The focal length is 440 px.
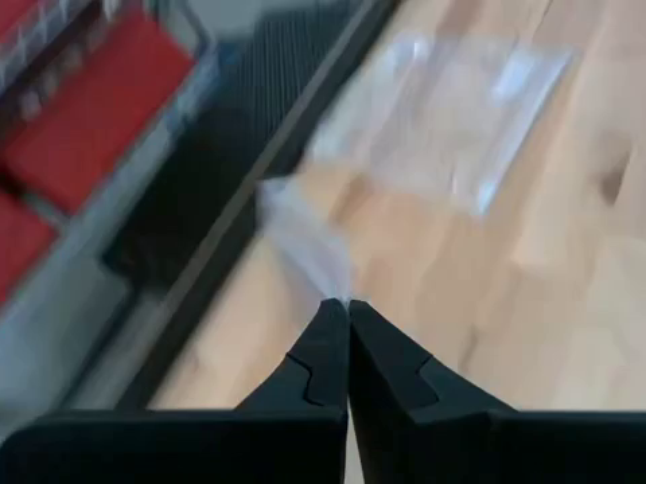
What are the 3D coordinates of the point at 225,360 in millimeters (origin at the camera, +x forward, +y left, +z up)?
(303, 69, -83)

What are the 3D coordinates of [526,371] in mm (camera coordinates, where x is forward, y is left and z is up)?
(232, -108, -69)

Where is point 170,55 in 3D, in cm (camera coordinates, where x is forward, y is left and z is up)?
(113.5, 40.3, 49.0)

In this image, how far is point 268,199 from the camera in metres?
0.36

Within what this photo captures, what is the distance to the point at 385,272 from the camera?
29.4 cm

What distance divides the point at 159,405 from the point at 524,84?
0.36m

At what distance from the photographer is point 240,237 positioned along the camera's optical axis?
1.127 feet

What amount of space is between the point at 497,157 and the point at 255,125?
452 mm

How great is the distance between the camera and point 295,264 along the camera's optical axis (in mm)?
325

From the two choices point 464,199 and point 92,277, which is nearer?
point 464,199

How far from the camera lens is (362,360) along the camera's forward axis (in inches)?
3.29

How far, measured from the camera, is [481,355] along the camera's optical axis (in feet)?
0.80

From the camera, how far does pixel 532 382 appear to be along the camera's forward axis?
8.99 inches

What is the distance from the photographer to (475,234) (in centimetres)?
28.5

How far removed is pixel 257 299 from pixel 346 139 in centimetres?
15.6

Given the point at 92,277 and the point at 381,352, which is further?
the point at 92,277

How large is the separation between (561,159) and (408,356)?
0.27 m

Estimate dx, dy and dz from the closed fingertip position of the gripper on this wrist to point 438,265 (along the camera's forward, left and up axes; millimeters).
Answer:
(173, -67, 5)

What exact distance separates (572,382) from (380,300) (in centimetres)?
11.4

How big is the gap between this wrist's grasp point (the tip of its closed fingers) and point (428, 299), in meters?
0.17

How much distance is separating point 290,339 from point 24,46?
36.35 inches

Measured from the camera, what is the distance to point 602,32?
33.3 centimetres

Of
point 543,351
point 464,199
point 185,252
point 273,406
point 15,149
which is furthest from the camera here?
point 15,149

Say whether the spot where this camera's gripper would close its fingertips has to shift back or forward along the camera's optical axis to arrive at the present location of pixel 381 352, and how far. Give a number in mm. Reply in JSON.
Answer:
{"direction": "back", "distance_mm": 34}

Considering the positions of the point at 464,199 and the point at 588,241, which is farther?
the point at 464,199

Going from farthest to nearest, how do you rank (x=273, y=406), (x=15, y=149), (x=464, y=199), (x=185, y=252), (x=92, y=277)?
(x=92, y=277) → (x=15, y=149) → (x=185, y=252) → (x=464, y=199) → (x=273, y=406)

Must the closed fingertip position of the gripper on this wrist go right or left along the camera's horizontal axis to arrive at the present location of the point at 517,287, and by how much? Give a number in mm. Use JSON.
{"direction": "right", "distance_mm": 107}
